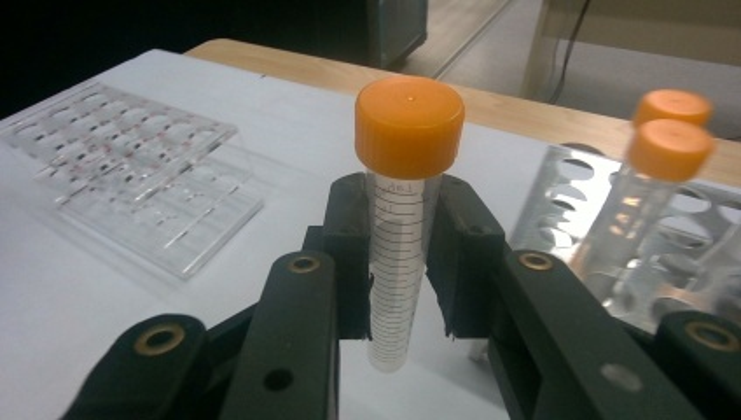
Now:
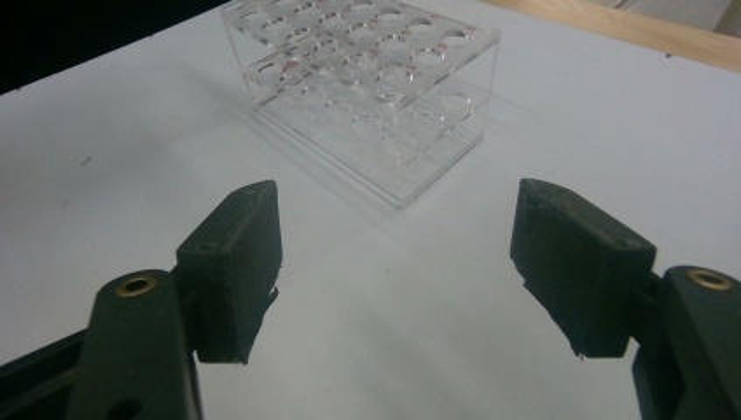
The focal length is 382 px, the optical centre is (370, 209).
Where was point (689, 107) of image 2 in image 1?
hidden
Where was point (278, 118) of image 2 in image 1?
[82, 213]
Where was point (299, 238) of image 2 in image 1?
[88, 326]
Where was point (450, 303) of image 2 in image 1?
hidden
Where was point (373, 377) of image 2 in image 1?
out of view
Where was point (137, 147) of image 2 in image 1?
out of view
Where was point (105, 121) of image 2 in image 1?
out of view
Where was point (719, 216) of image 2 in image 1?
hidden
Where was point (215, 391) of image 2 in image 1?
out of view
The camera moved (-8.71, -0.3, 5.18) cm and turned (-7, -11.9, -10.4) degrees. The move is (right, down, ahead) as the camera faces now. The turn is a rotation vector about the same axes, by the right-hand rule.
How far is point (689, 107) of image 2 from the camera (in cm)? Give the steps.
Match in image 1: hidden, so can't triangulate
Estimated depth ≈ 25.2 cm
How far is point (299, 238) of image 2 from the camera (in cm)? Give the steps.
Match in image 1: (88, 326)
Lens distortion: small
With the camera's turn undone = (88, 326) rotated by (7, 11.9, 10.4) degrees = (190, 228)
Shift in x = 190 − 299 = -109 px
Pixels from centre = 190 − 370 = -180 px
Depth = (focal length × move right − pixels from centre × move ahead) / shift = (382 × (-8.71) − (-180) × 5.18) / (-109) = (-3327.22 − (-932.4)) / (-109) = -2394.82 / (-109) = 22.0 cm
